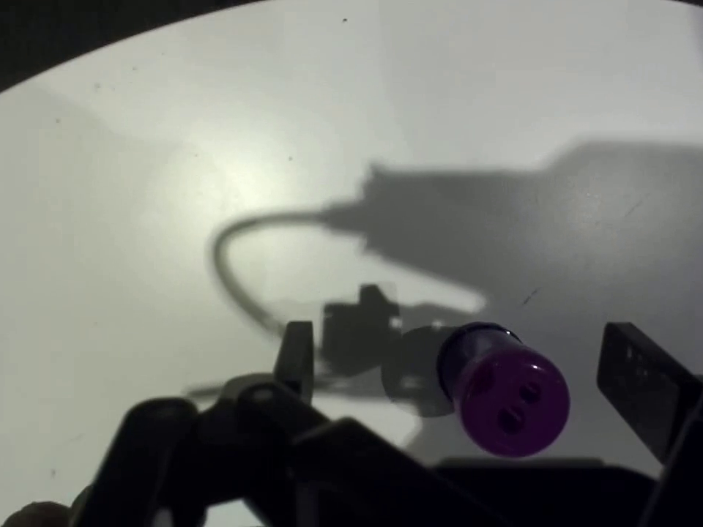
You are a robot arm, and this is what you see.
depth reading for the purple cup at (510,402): 21.1 cm
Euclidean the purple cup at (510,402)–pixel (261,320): 12.3 cm
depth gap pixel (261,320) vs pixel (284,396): 15.2 cm
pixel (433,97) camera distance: 25.6 cm
